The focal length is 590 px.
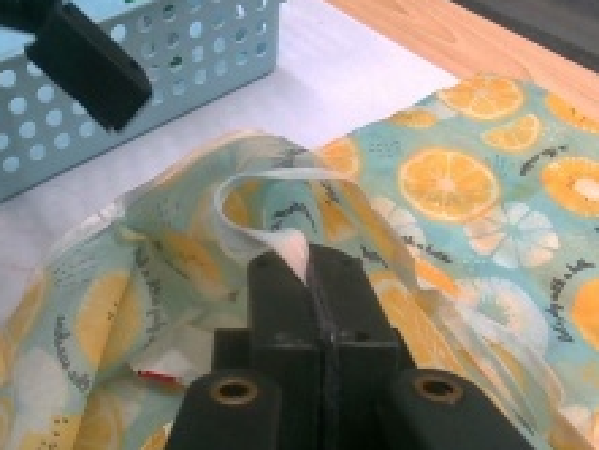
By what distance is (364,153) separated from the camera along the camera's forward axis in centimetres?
32.6

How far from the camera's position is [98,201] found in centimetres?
31.1

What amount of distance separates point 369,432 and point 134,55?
26.9cm

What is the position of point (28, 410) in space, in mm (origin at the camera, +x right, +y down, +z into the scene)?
(-88, 60, 180)

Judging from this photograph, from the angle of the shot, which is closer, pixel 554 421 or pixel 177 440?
pixel 177 440

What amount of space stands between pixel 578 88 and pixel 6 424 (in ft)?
1.282

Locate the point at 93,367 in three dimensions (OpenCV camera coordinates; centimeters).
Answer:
(-7.1, 4.9, 19.4)

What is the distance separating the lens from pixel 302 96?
374mm

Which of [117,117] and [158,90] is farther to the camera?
[158,90]

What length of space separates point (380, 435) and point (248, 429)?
0.074ft

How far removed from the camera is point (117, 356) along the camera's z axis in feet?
0.712

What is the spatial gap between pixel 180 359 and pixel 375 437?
16.6 centimetres

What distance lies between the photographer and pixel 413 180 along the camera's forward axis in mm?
317

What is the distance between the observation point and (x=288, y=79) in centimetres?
38.5

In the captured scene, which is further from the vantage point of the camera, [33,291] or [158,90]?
[158,90]

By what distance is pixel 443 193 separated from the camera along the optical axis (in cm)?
31.1

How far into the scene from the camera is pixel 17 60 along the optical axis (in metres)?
0.263
